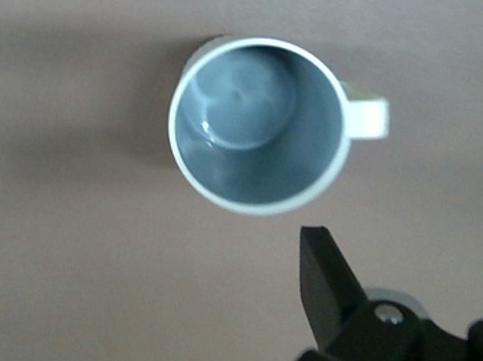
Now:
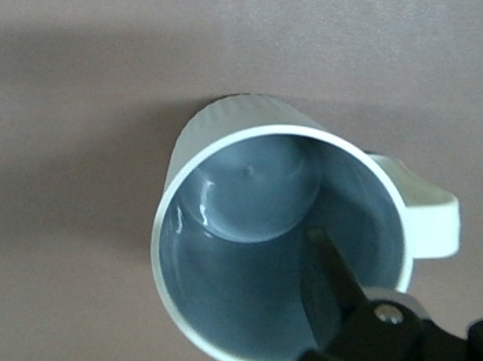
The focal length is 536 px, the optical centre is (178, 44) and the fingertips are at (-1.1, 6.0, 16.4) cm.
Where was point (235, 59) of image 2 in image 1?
[230, 6]
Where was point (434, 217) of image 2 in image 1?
[368, 109]
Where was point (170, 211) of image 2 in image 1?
[178, 116]
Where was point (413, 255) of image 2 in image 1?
[349, 135]
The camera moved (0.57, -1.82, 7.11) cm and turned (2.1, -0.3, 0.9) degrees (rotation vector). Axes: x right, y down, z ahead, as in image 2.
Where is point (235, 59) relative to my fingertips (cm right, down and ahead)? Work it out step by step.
Same point in image 1: (230, 6)
Lens distortion: small
With the camera's turn undone = (230, 6) rotated by (-2.1, 0.3, -0.9) degrees = (232, 25)
Parallax in y = 25 - 59 = -34 px
Pixels from centre = 25 - 44 = -19 px
Depth = (focal length × move down - pixels from centre × move ahead) / parallax = (536 × (-1.82) - (-19) × 7.11) / (-34) = (-975.52 - (-135.09)) / (-34) = -840.43 / (-34) = 24.7 cm
Right of the camera = (x - centre x) × depth / focal length = (235 - 178) × 24.7 / 536 = 2.6 cm
Down from the camera = (y - centre y) × depth / focal length = (59 - 44) × 24.7 / 536 = 0.7 cm
From the fingertips = (right, down, depth) - fingertips = (2.6, 0.7, 24.7) - (-1.1, 6.0, 16.4) = (3.7, -5.3, 8.3) cm
If I closed now, would that point be between the fingertips? no
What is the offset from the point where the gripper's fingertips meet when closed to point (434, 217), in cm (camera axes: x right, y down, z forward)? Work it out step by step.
Same point in image 1: (368, 109)
Lens distortion: small
With the camera's turn undone = (368, 109) rotated by (-2.1, 0.3, -0.9) degrees = (373, 126)
Parallax in y = 126 - 217 = -91 px
Pixels from centre = 126 - 44 = 82 px
Depth = (focal length × move down - pixels from centre × move ahead) / parallax = (536 × (-1.82) - 82 × 7.11) / (-91) = (-975.52 - 583.02) / (-91) = -1558.54 / (-91) = 17.1 cm
Right of the camera = (x - centre x) × depth / focal length = (434 - 178) × 17.1 / 536 = 8.2 cm
Down from the camera = (y - centre y) × depth / focal length = (217 - 44) × 17.1 / 536 = 5.5 cm
From the fingertips = (right, down, depth) - fingertips = (8.2, 5.5, 17.1) - (-1.1, 6.0, 16.4) = (9.3, -0.5, 0.7) cm
If I closed now, would that point be between the fingertips? no
